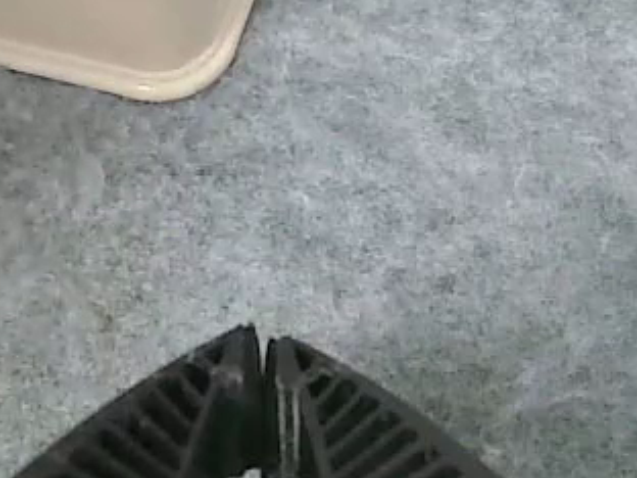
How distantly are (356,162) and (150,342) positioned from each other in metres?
0.06

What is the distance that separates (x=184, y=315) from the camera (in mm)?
187

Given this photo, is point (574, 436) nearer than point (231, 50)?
Yes

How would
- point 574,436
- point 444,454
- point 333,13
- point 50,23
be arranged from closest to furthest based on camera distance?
1. point 444,454
2. point 574,436
3. point 50,23
4. point 333,13

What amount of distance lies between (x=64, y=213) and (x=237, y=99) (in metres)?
0.05

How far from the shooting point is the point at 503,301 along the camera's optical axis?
0.619ft

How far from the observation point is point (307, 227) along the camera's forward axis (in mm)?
196

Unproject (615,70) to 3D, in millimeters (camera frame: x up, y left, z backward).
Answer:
(40, -70, -214)

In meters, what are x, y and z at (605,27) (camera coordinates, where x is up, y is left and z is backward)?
(0.051, -0.070, -0.220)

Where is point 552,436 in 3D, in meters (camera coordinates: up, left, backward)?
(-0.037, -0.044, -0.177)

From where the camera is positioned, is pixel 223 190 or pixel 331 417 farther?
pixel 223 190

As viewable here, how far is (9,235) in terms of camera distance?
0.638 ft

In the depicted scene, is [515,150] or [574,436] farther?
[515,150]

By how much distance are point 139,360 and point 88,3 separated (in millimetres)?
74

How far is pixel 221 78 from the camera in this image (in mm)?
212

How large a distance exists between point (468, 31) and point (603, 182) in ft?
0.16

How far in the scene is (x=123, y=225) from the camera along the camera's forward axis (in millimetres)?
196

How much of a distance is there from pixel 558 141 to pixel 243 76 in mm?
73

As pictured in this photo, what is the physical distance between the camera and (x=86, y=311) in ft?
0.62

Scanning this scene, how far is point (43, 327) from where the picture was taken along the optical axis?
18.6 centimetres

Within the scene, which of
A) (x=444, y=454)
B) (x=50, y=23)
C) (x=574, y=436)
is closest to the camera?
(x=444, y=454)

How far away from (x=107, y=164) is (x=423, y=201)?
7.0 centimetres

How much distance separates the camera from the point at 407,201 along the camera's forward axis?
0.652ft
